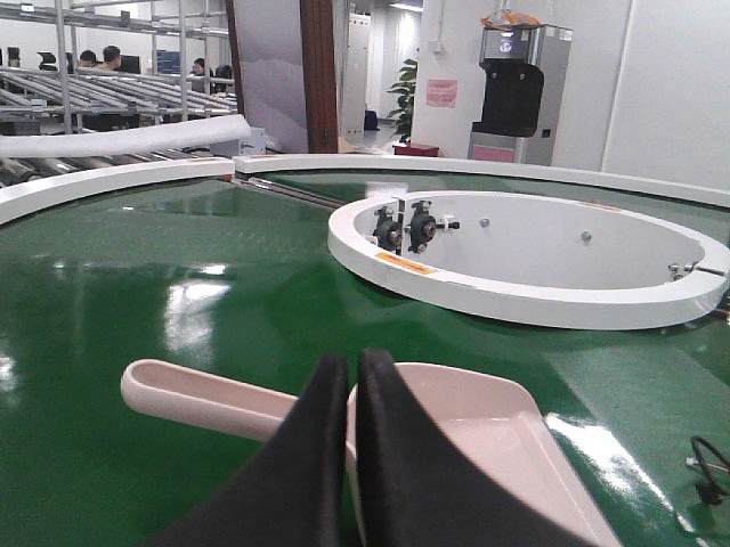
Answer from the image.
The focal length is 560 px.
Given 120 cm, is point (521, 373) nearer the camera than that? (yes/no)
yes

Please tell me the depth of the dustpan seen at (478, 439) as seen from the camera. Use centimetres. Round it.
41 cm

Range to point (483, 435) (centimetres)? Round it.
41 cm

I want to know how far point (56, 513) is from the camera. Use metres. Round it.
0.33 m

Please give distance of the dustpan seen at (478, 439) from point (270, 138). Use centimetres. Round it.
192 cm

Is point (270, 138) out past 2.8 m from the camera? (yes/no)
no

